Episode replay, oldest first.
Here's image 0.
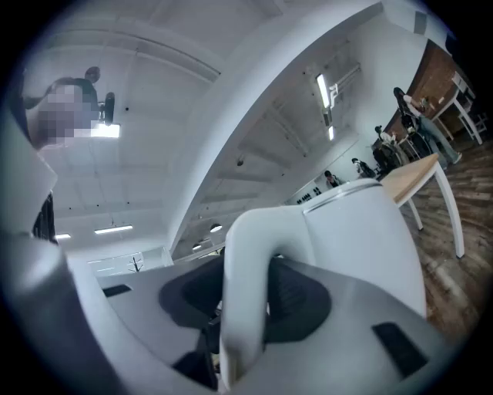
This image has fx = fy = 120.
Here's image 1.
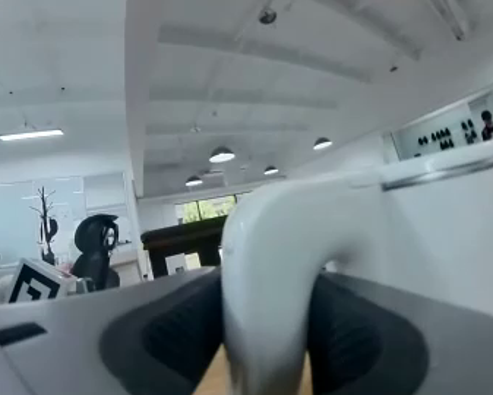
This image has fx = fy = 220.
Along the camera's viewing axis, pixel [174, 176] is 7.88m out.
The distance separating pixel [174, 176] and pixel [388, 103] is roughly 7.45m.
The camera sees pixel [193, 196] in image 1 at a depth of 7.72m.
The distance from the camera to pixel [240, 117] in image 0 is 1.22m.
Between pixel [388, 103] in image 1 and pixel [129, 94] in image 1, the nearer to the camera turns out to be pixel [129, 94] in image 1.
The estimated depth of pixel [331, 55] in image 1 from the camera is 3.87m.
